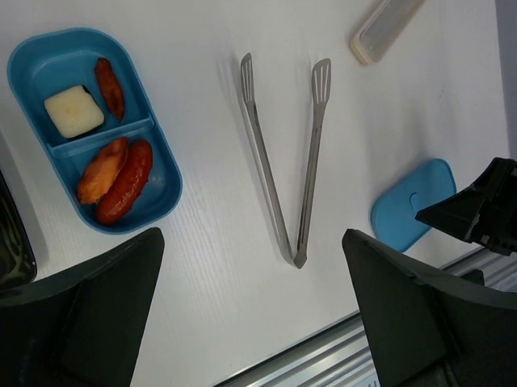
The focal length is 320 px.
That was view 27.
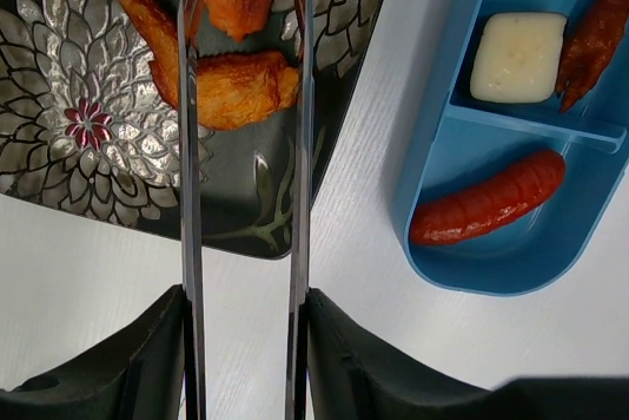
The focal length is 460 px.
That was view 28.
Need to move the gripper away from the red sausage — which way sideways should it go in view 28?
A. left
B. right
A.

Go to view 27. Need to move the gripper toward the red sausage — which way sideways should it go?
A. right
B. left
B.

